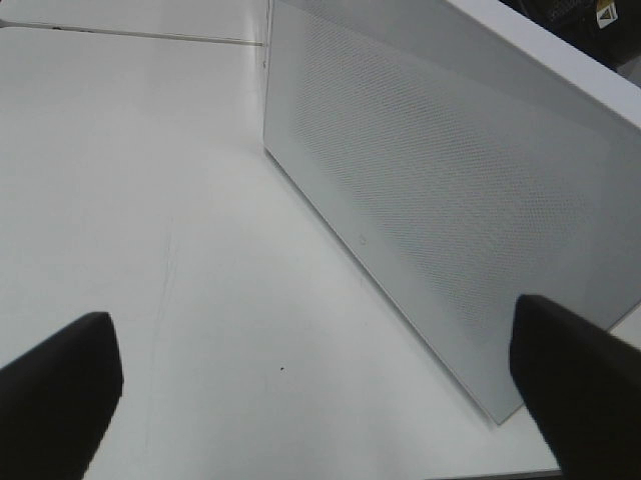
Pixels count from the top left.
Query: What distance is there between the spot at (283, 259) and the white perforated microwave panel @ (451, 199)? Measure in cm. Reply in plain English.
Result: As the crow flies, the spot at (283, 259) to the white perforated microwave panel @ (451, 199) is 16.5 cm.
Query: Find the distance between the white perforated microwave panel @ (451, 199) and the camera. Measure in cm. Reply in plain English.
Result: The depth of the white perforated microwave panel @ (451, 199) is 29.0 cm.
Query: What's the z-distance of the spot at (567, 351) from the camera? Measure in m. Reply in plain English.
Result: From the lens, the spot at (567, 351) is about 0.098 m away.
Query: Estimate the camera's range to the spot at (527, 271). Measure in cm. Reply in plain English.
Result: The depth of the spot at (527, 271) is 26.1 cm.
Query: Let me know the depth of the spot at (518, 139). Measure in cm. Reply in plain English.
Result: The distance between the lens and the spot at (518, 139) is 23.7 cm.
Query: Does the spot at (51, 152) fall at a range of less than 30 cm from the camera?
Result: No
